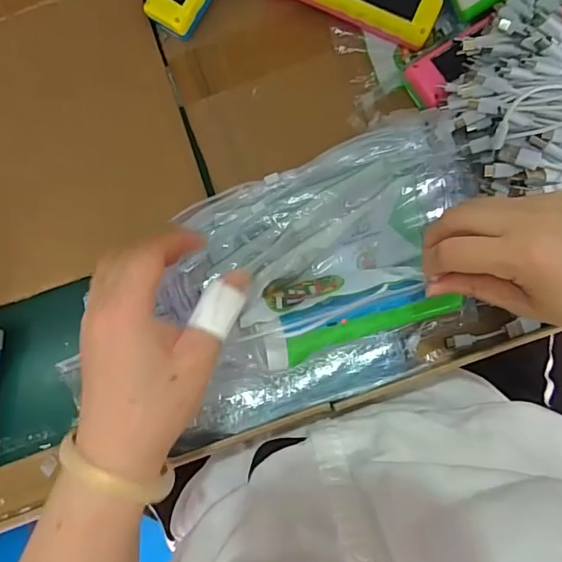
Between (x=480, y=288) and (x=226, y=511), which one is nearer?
(x=480, y=288)

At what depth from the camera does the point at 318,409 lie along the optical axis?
386 millimetres

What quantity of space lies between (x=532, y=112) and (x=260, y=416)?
307mm

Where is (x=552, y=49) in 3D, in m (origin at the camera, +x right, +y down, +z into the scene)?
(0.185, -0.158, 0.326)

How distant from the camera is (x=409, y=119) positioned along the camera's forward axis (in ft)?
1.243

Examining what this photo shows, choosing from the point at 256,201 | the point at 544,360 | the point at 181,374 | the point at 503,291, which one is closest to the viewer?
the point at 181,374

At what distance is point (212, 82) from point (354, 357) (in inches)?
10.67

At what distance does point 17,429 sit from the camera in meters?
0.434

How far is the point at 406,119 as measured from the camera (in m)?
0.379

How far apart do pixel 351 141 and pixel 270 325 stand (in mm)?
167

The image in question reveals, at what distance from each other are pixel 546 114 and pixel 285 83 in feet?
0.683

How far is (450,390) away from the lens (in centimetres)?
43.3

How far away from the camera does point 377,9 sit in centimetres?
39.3

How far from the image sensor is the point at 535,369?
51.4 centimetres

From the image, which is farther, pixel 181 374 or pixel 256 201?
pixel 256 201

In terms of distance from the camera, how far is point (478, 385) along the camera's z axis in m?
0.434

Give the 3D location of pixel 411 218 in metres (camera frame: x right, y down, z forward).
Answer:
(0.104, -0.050, 0.386)

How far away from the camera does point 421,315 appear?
367 millimetres

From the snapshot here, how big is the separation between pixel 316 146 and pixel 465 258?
0.610 ft

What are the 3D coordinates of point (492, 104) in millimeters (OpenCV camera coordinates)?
(153, -129, 350)

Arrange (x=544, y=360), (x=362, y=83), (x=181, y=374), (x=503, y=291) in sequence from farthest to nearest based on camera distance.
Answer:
(x=544, y=360)
(x=362, y=83)
(x=503, y=291)
(x=181, y=374)

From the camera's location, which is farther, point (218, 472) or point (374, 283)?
point (218, 472)

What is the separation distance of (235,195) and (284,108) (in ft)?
0.334
